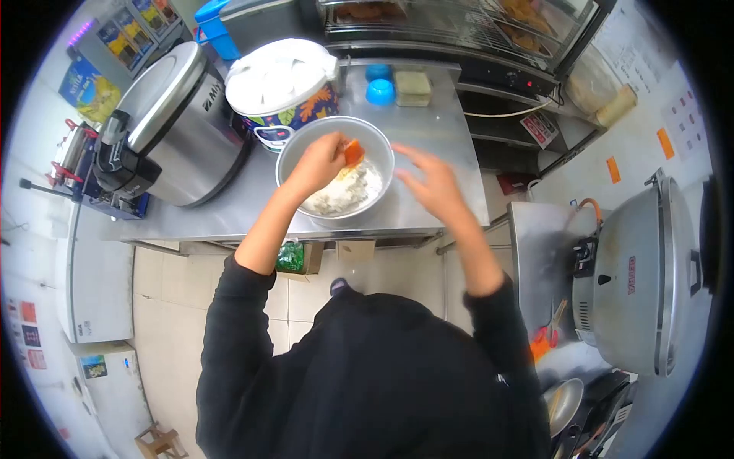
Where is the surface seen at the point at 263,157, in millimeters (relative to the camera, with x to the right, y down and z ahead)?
(-284, -226, 632)

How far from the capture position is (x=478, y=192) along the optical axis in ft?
1.826

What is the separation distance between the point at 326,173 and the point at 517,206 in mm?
589

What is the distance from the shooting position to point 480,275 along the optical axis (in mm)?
297

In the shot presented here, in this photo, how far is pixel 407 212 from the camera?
55.1 centimetres

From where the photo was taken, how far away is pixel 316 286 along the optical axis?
136.3 centimetres

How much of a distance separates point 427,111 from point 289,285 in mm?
1165

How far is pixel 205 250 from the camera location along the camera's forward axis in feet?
4.457

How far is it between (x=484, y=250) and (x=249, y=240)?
1.069 feet

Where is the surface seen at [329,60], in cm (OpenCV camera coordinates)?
(-6.4, -37.0, 40.1)

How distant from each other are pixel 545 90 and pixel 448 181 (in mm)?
828

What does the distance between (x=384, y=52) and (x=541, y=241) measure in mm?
755

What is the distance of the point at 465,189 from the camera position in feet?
1.869

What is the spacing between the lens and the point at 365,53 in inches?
21.67

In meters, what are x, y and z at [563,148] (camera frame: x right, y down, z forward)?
(1.376, -0.573, 1.053)

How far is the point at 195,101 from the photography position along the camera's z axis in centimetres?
33.7

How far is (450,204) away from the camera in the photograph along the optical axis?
294 mm

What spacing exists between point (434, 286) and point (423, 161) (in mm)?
972
